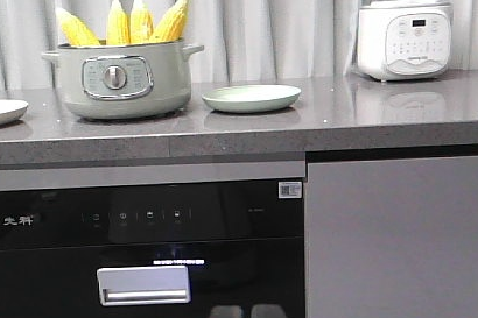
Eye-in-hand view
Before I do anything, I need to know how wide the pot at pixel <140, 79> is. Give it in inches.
4.9 in
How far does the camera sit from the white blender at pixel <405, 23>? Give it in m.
1.291 m
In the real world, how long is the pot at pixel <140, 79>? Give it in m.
0.236 m
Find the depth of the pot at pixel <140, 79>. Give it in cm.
100.9 cm
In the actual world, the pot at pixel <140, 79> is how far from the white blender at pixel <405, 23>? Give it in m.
0.632 m
